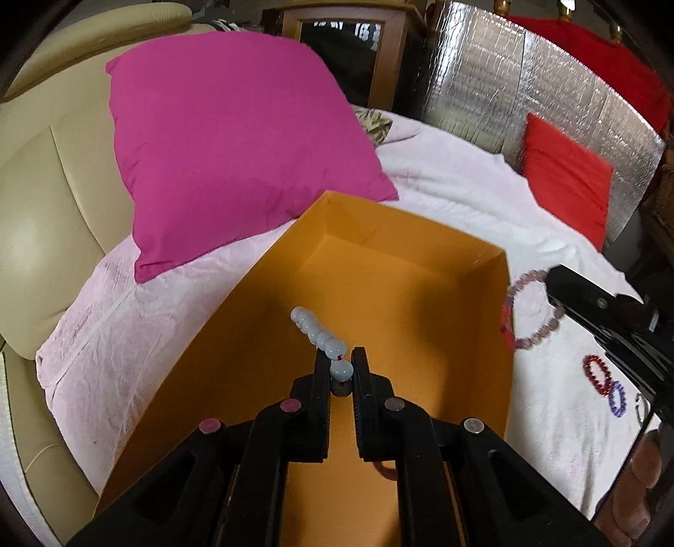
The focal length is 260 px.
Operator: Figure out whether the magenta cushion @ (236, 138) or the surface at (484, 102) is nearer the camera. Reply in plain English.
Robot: Of the two, the surface at (484, 102) and the magenta cushion @ (236, 138), the one nearest the camera is the magenta cushion @ (236, 138).
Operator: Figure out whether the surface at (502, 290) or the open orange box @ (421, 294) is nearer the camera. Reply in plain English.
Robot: Of the two, the open orange box @ (421, 294) and the surface at (502, 290), the one nearest the camera is the surface at (502, 290).
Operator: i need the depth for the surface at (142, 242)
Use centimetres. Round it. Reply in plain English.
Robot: The estimated depth of the surface at (142, 242) from the camera is 22 cm.
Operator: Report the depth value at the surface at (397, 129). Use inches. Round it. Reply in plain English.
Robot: From the lens, the surface at (397, 129) is about 17 in away.
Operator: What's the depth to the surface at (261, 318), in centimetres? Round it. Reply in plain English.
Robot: In camera coordinates, the surface at (261, 318) has a depth of 22 cm.
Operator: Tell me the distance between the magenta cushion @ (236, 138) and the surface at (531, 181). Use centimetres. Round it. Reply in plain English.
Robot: As the crow flies, the magenta cushion @ (236, 138) to the surface at (531, 181) is 78 cm.
